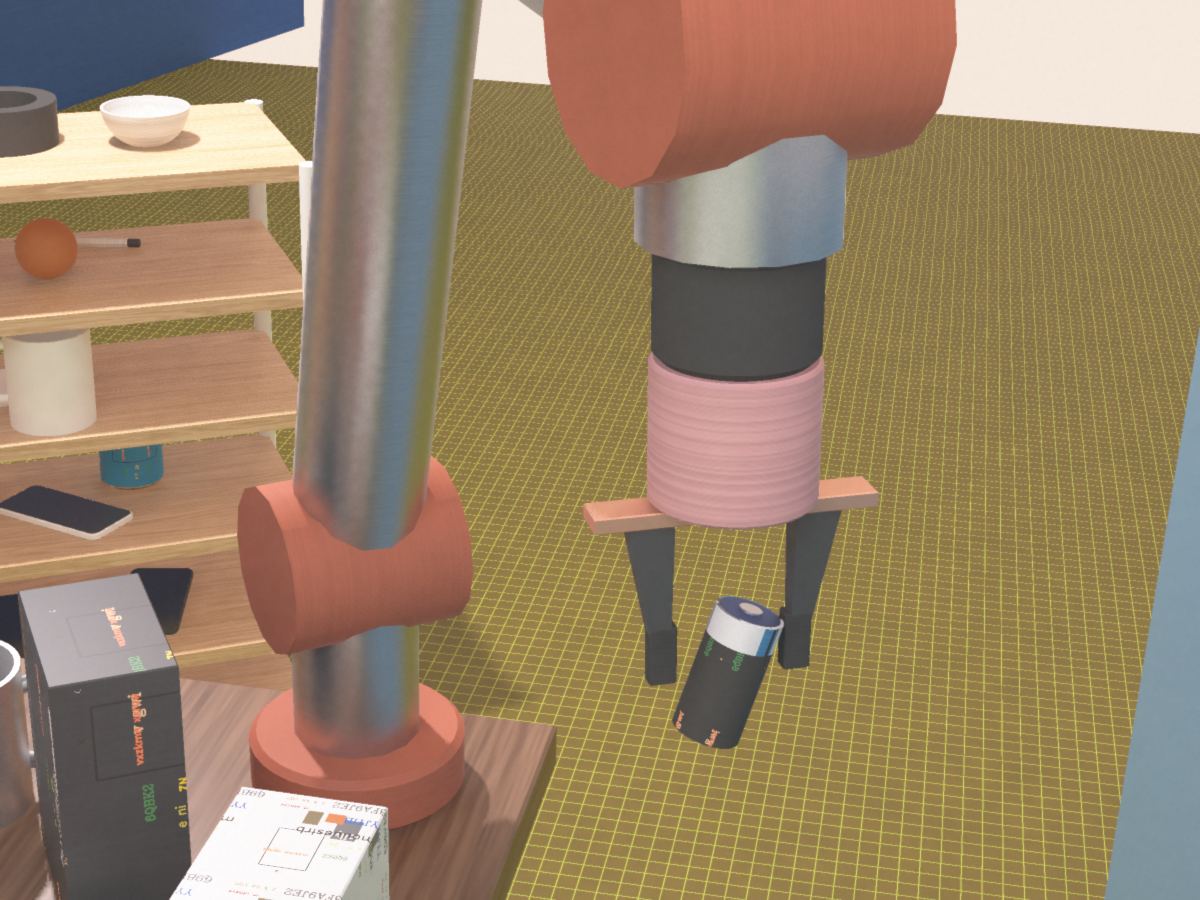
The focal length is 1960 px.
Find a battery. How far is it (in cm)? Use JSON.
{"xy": [727, 672], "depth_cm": 70.5}
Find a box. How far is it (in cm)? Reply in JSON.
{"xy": [106, 740], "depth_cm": 93.1}
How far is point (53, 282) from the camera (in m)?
2.140
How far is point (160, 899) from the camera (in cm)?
97.8
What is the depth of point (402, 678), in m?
1.070
